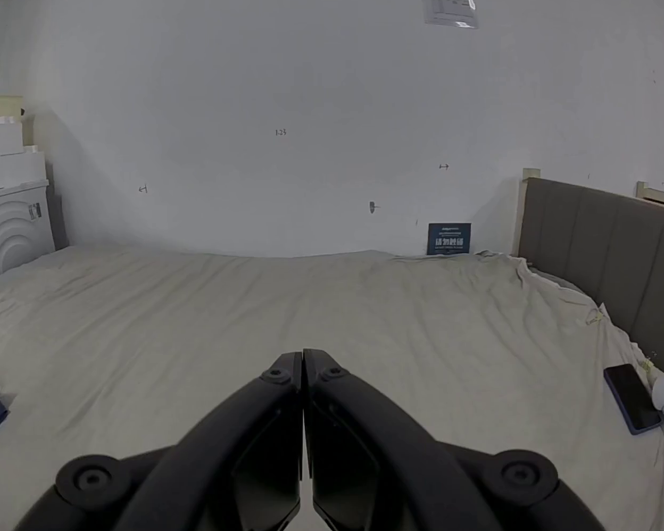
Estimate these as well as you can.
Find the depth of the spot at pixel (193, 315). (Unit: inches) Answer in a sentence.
The spot at pixel (193, 315) sits about 26.7 in away.

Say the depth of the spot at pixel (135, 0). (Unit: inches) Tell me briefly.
Depth: 31.5 in.

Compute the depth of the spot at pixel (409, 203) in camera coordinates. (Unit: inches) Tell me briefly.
Around 43.4 in.

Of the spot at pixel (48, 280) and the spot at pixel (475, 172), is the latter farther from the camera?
Yes

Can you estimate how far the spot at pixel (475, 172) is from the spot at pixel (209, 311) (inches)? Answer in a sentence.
My estimate is 40.7 in.

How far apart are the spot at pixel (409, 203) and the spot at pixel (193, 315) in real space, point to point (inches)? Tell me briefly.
Just about 32.9 in.

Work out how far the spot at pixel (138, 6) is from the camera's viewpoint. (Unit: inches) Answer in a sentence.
The depth is 32.0 in.

